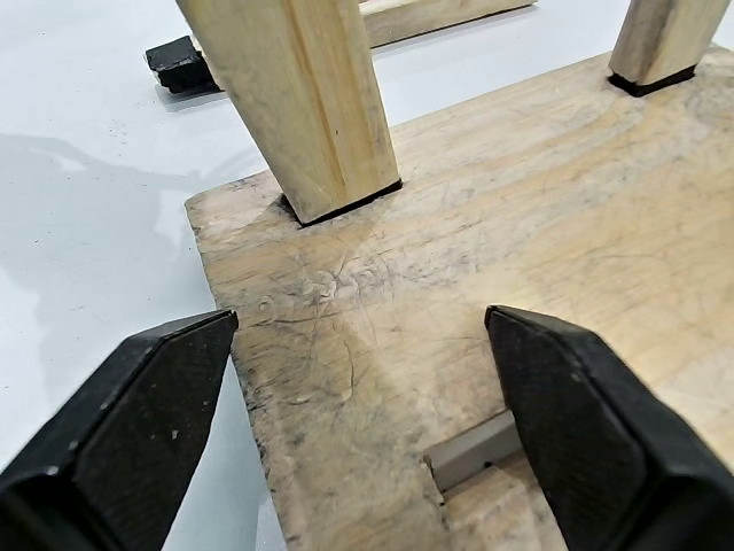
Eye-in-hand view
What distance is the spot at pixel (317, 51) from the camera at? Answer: About 9.5 cm.
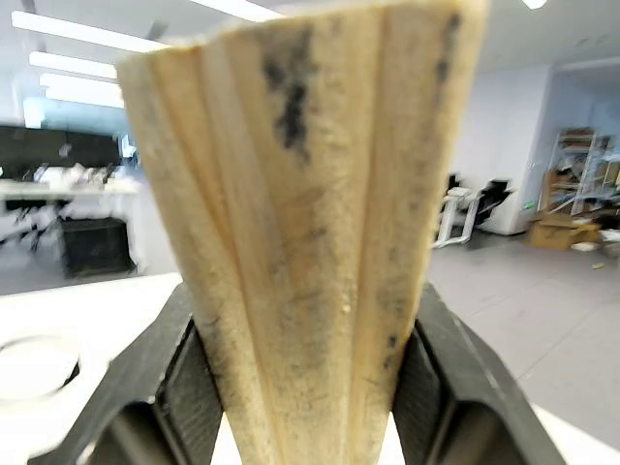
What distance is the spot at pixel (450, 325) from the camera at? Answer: About 6.1 cm.
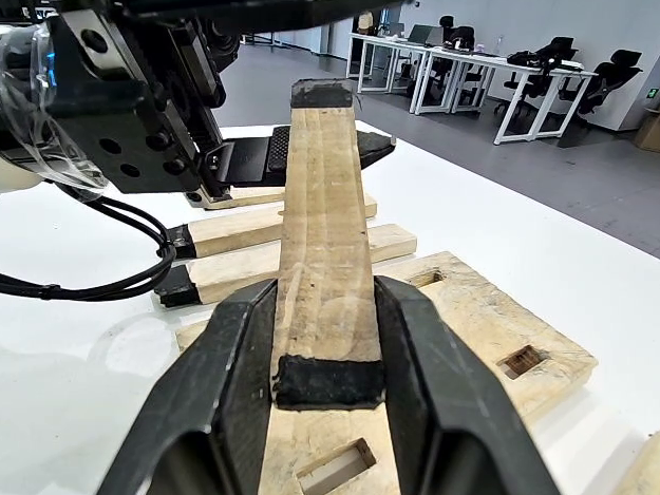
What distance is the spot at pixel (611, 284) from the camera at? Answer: About 31.9 cm.
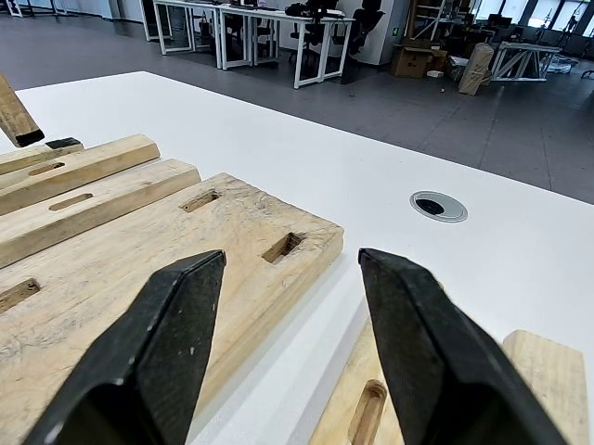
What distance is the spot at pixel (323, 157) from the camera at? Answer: About 37.5 cm.
